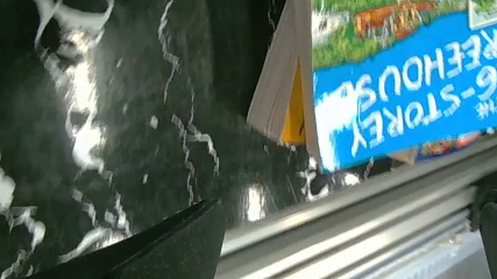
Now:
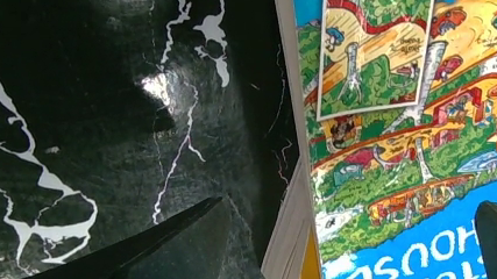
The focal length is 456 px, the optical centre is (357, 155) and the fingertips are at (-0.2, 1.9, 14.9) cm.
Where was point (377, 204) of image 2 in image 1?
[360, 15]
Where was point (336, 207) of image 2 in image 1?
[328, 8]
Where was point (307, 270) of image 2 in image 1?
[294, 103]
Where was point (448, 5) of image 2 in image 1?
out of view
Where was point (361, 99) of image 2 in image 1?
out of view
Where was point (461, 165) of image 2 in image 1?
out of view
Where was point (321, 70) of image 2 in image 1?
out of view
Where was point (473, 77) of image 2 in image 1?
out of view
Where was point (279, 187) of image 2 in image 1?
[268, 31]
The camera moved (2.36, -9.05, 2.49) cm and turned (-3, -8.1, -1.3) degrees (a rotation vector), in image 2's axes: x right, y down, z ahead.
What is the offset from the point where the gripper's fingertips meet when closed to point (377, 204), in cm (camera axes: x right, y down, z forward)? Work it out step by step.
Match in image 1: (360, 15)
Lens distortion: small
Without the rotation = (360, 15) rotated by (3, 8.1, 1.3) degrees = (429, -13)
Shift in y = -13 − 204 = -217 px
Pixels from centre = -13 − 155 = -168 px
Depth = (focal length × move down − pixels from centre × move ahead) / shift = (456 × (-9.05) − (-168) × 2.49) / (-217) = (-4126.8 − (-418.32)) / (-217) = -3708.48 / (-217) = 17.1 cm
Right of the camera = (x − centre x) × depth / focal length = (377 − 357) × 17.1 / 456 = 0.8 cm
Down from the camera = (y − centre y) × depth / focal length = (204 − 155) × 17.1 / 456 = 1.8 cm
Offset = (right, down, depth) − fingertips = (0.8, 1.8, 17.1) − (-0.2, 1.9, 14.9) = (1.0, -0.1, 2.2) cm
Would closing now pinch that exact spot? maybe
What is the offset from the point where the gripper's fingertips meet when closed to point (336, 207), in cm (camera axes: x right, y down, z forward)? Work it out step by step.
Match in image 1: (328, 8)
Lens distortion: small
Without the rotation = (328, 8) rotated by (3, 8.1, 1.3) degrees = (396, -19)
Shift in y = -19 − 207 = -226 px
Pixels from centre = -19 − 155 = -174 px
Depth = (focal length × move down − pixels from centre × move ahead) / shift = (456 × (-9.05) − (-174) × 2.49) / (-226) = (-4126.8 − (-433.26)) / (-226) = -3693.54 / (-226) = 16.3 cm
Right of the camera = (x − centre x) × depth / focal length = (336 − 357) × 16.3 / 456 = -0.8 cm
Down from the camera = (y − centre y) × depth / focal length = (207 − 155) × 16.3 / 456 = 1.9 cm
Offset = (right, down, depth) − fingertips = (-0.8, 1.9, 16.3) − (-0.2, 1.9, 14.9) = (-0.6, 0.0, 1.4) cm
Would closing now pinch that exact spot? maybe
